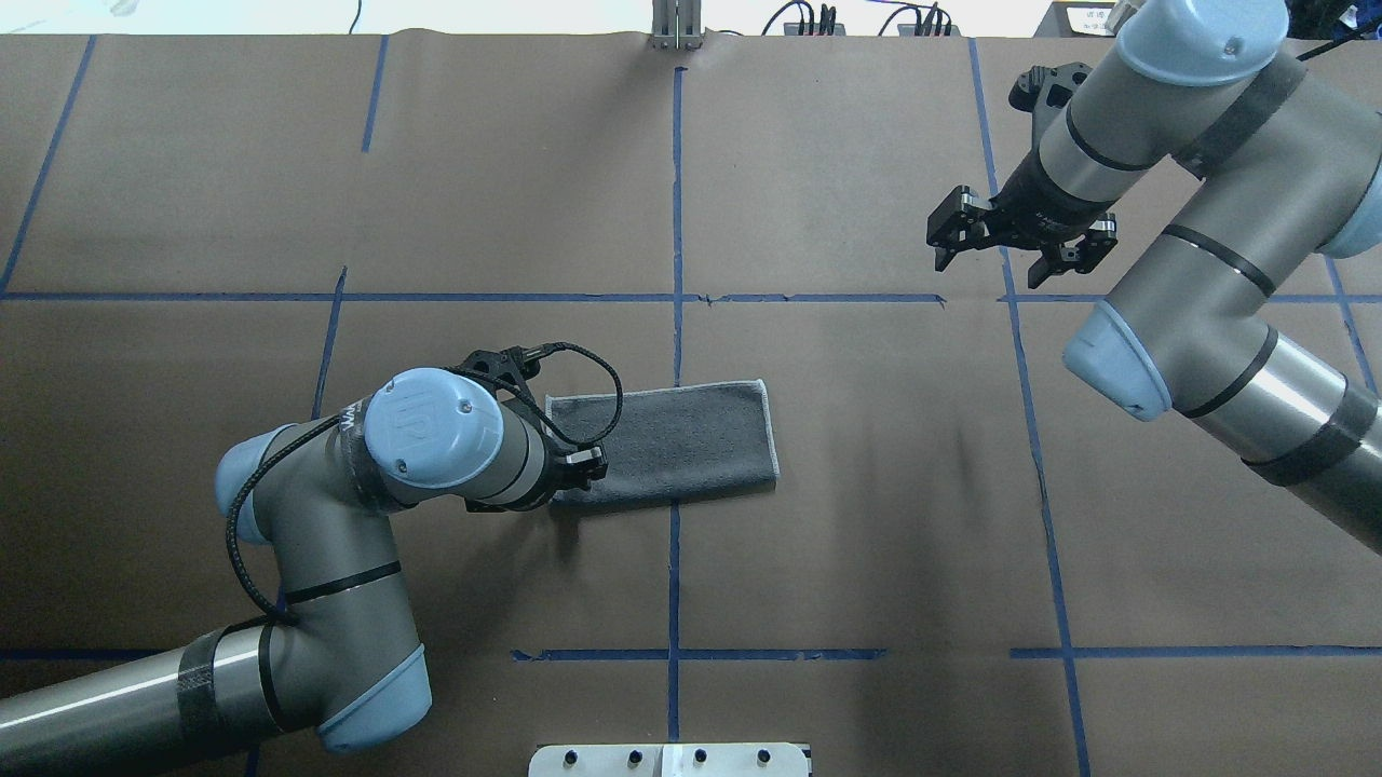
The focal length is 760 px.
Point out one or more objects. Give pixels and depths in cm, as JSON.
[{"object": "aluminium frame post", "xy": [676, 24], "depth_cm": 99.0}]
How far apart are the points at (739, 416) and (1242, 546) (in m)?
0.547
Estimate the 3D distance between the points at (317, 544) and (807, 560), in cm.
47.7
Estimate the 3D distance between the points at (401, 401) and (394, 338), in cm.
43.2
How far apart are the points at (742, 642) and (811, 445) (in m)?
0.222
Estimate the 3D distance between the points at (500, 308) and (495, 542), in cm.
27.6
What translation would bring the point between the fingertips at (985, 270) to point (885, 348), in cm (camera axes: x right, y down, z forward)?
-5.9, 6.8, 14.7
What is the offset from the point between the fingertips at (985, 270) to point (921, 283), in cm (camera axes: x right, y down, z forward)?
-1.0, -1.1, 17.2
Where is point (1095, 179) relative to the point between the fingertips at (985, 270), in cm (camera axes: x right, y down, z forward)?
0.2, -3.3, -19.8
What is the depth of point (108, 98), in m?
0.987
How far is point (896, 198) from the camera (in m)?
0.947
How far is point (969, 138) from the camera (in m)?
0.981
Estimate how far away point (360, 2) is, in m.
1.195
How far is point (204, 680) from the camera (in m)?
0.473
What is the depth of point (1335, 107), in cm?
43.4
